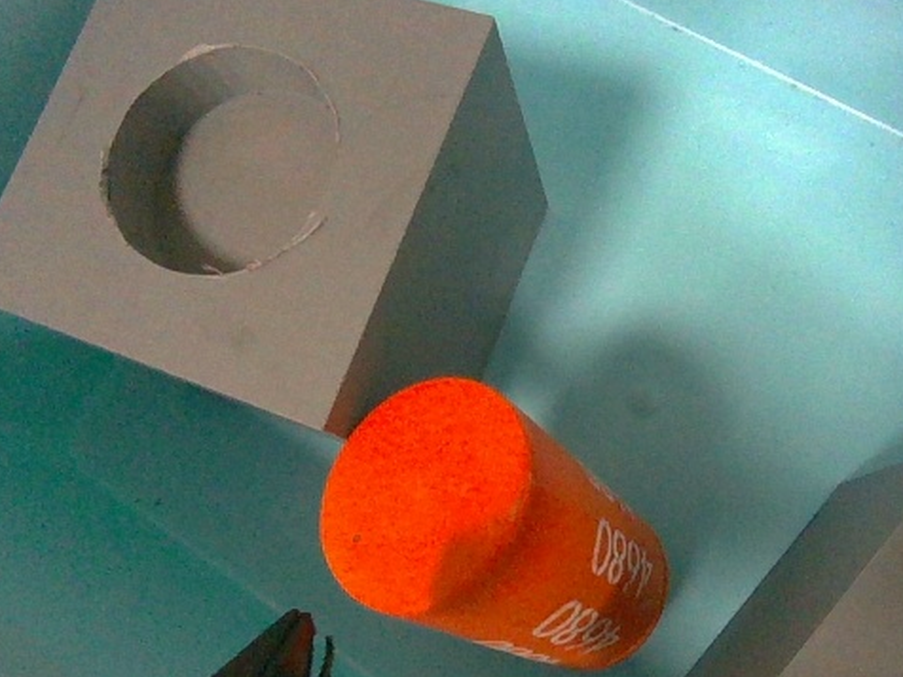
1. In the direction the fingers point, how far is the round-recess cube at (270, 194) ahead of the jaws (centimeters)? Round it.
9 centimeters
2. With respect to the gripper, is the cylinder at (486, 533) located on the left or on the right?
left
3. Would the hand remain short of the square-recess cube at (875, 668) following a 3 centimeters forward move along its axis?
no
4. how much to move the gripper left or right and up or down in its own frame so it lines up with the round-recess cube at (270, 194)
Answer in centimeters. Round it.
left 7 centimeters, up 4 centimeters
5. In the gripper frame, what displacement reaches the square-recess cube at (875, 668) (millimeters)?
right 50 millimeters, down 26 millimeters, forward 16 millimeters
